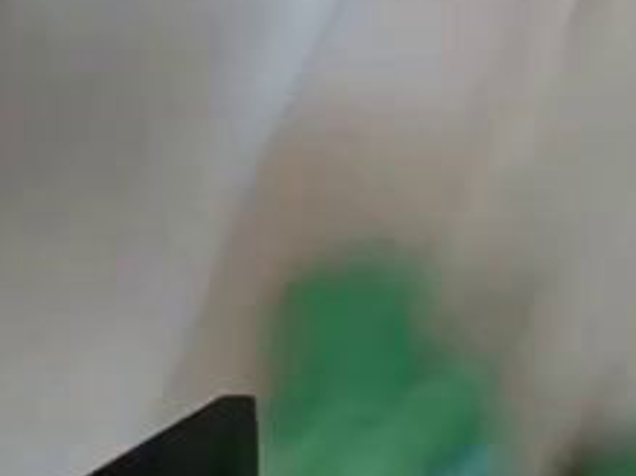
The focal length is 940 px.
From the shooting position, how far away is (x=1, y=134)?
0.472ft

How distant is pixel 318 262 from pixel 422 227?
0.061ft

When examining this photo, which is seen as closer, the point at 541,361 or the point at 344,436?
the point at 344,436

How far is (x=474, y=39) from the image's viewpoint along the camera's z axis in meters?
0.15

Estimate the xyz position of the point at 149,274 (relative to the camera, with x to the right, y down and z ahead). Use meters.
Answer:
(-0.026, 0.006, 0.153)

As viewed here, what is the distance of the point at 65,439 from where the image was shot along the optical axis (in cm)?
15.6

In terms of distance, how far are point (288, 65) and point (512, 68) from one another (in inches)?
1.48

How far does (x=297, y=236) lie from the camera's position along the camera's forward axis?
0.16 m

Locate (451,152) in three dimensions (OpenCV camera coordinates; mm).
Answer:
(23, -14, 158)

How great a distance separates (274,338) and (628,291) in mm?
66

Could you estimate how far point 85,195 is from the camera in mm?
148

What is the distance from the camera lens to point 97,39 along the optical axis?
0.14 m

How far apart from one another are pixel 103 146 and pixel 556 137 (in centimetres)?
7.5

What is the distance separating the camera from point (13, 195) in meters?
0.15

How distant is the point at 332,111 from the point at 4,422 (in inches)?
2.83

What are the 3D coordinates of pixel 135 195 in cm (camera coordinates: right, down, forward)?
(-2.8, -0.6, 15.0)

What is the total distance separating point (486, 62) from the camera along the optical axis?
0.16 m

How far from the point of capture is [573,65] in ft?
0.52

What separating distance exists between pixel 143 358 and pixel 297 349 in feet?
0.08
